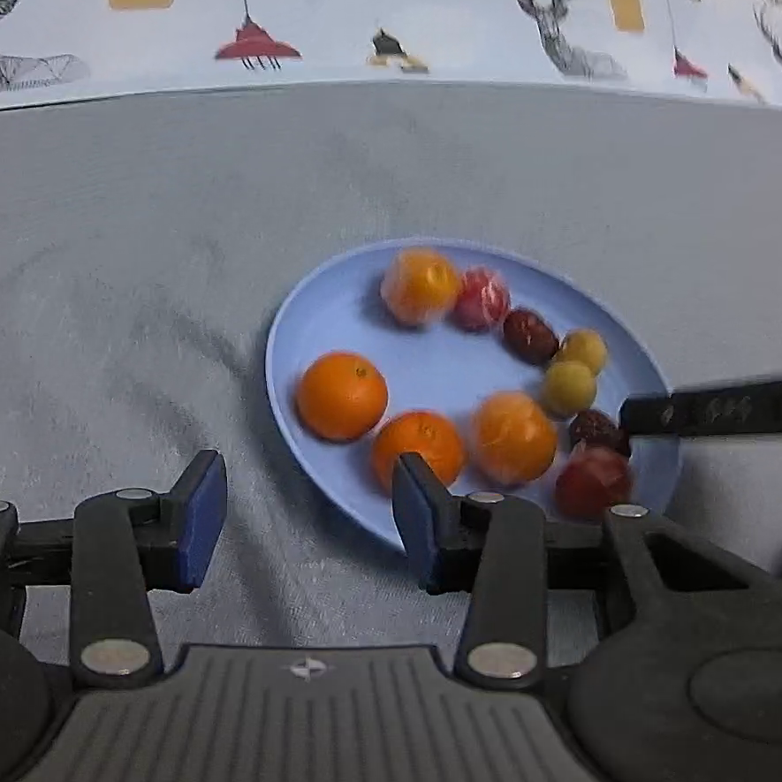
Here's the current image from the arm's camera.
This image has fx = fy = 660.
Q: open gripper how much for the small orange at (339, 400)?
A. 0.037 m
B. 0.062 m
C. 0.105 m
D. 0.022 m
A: A
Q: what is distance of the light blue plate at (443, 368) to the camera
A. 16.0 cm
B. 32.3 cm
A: B
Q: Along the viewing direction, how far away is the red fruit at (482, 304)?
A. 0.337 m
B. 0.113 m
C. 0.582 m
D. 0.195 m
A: A
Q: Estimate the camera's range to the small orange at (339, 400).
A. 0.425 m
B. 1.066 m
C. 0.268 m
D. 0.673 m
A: C
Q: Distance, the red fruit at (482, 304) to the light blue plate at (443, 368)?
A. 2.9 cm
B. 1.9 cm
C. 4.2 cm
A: C
